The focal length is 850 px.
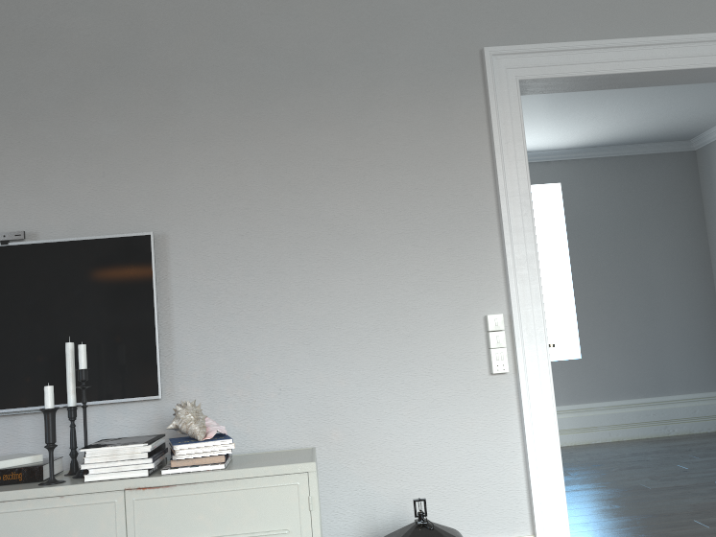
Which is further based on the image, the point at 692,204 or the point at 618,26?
the point at 692,204

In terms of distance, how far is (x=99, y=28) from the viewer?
325cm

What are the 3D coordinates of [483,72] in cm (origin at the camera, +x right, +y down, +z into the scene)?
(49, -77, 331)

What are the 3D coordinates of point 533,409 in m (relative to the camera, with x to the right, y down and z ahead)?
(0.65, 0.52, 3.17)

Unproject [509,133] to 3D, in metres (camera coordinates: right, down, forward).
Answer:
(0.59, -0.52, 3.27)

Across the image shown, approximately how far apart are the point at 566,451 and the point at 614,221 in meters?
2.20

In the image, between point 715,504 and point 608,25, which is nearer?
point 608,25

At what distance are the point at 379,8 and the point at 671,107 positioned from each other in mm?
4209

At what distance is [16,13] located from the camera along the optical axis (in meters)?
3.23

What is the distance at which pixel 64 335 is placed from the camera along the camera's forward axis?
3100 millimetres

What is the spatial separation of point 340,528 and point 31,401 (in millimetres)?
1197

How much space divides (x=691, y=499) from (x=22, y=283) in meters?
4.05

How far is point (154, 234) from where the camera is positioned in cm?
319

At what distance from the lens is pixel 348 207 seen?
10.6 feet

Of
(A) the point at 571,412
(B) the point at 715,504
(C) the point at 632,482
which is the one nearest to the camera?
(B) the point at 715,504

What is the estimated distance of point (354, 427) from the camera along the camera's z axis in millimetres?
3162

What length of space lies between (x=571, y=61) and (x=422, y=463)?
5.41 feet

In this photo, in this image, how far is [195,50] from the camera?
3256 mm

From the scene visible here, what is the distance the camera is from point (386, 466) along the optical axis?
3155 millimetres

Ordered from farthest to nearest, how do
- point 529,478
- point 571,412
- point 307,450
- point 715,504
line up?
1. point 571,412
2. point 715,504
3. point 529,478
4. point 307,450

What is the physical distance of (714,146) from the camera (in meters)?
7.79

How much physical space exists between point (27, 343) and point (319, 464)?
1139mm

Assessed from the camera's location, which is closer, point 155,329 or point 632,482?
point 155,329
